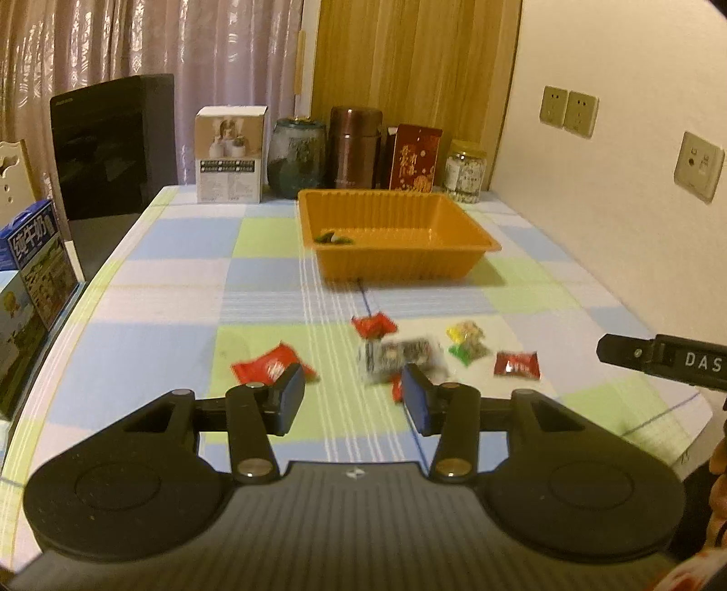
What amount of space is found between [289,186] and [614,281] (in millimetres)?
665

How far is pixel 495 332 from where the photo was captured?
39.1cm

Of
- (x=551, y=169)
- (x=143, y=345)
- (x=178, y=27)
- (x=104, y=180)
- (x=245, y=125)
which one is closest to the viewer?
(x=143, y=345)

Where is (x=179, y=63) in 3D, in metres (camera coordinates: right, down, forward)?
(-0.787, -1.005, 1.126)

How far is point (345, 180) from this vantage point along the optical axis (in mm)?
690

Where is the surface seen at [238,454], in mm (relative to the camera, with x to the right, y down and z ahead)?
(-25, 36, 64)

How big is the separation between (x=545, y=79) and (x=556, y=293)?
51.6 centimetres

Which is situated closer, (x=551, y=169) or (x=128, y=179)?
(x=551, y=169)

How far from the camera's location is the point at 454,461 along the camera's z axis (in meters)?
0.06

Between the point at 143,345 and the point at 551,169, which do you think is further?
the point at 551,169

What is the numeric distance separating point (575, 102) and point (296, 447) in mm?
768

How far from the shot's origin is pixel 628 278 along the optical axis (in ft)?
1.50

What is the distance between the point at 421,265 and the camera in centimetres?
44.8

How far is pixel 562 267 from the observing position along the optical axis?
557 millimetres

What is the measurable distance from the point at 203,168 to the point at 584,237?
764 millimetres

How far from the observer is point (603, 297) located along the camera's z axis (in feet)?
1.58

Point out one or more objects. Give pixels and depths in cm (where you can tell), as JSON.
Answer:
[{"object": "loose wrapped snacks", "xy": [400, 357]}, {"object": "ribbed orange plastic tray", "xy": [391, 237]}, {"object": "checked tabletop", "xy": [159, 291], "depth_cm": 38.3}]

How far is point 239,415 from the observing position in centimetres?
8.1
